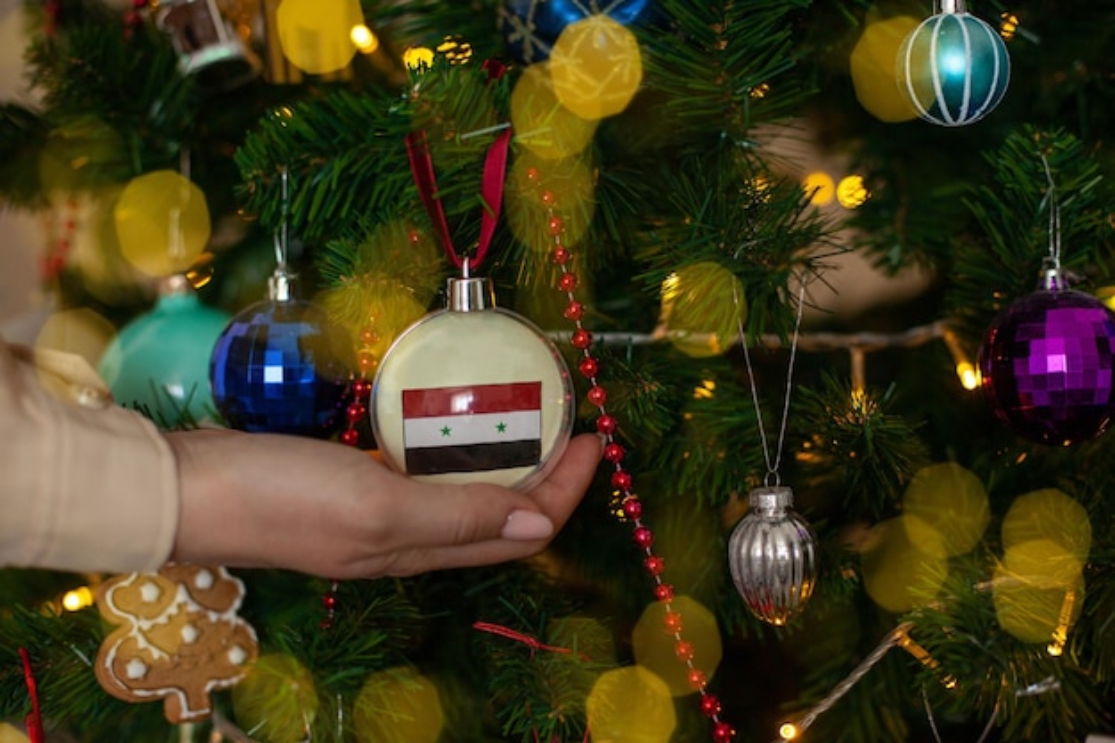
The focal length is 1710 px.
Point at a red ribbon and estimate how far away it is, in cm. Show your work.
Pixel: (487, 186)
Edges: (453, 264), (485, 61)
Size in pixels = sqrt((485 - 453)^2 + (264 - 61)^2) = 206 px
Actual size: about 8.0 cm
Distance from the camera = focal length * actual size / size in pixels = 1710 * 8.0 / 206 = 66.4 cm
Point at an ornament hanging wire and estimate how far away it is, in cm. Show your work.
Pixel: (789, 387)
Edges: (770, 485), (802, 280)
Size in pixels = sqrt((802 - 770)^2 + (485 - 280)^2) = 207 px
Actual size: about 9.0 cm
Distance from the camera = focal length * actual size / size in pixels = 1710 * 9.0 / 207 = 74.3 cm
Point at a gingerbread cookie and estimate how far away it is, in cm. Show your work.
Pixel: (173, 638)
Edges: (97, 667), (239, 606)
Size in pixels = sqrt((239 - 97)^2 + (667 - 606)^2) = 155 px
Actual size: about 6.6 cm
Distance from the camera = focal length * actual size / size in pixels = 1710 * 6.6 / 155 = 72.8 cm
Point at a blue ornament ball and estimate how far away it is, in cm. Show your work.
Pixel: (280, 371)
Edges: (241, 312), (323, 437)
Size in pixels = sqrt((323 - 241)^2 + (437 - 312)^2) = 149 px
Actual size: about 6.0 cm
Distance from the camera = focal length * actual size / size in pixels = 1710 * 6.0 / 149 = 68.9 cm
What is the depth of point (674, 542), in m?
0.788
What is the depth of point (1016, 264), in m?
0.730
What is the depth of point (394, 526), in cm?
62.3
